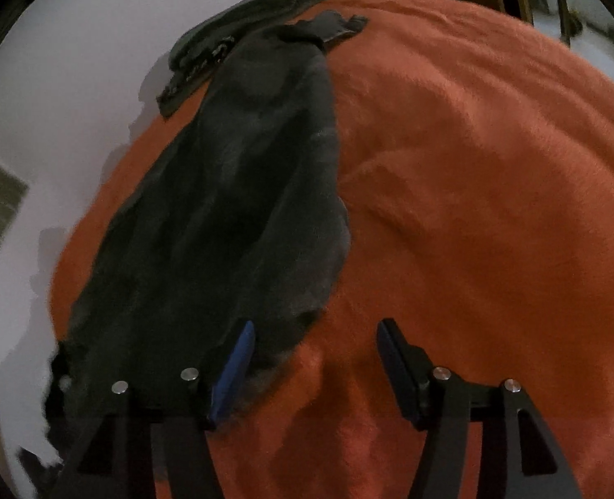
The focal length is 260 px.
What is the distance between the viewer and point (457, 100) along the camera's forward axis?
0.143 m

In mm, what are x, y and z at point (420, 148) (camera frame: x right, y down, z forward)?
(76, -69, 150)

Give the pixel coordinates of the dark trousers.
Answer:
(234, 205)

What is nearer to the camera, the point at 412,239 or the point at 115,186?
the point at 412,239

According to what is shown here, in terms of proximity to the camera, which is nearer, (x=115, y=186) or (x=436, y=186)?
(x=436, y=186)

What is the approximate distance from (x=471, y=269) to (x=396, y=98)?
141mm

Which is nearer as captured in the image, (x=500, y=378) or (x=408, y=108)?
(x=500, y=378)

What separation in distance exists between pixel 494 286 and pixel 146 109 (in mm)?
1236

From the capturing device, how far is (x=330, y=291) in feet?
0.495

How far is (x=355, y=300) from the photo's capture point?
143 millimetres

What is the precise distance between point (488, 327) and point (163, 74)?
1218mm

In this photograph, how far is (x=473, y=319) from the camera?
0.354 ft

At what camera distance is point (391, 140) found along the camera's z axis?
16.2 cm

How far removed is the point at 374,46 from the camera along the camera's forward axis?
20.0 centimetres

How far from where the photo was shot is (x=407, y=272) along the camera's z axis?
0.440 feet

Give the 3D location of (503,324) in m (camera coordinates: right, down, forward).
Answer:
(0.101, 0.038, 0.098)

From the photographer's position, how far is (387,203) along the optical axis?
0.490 ft
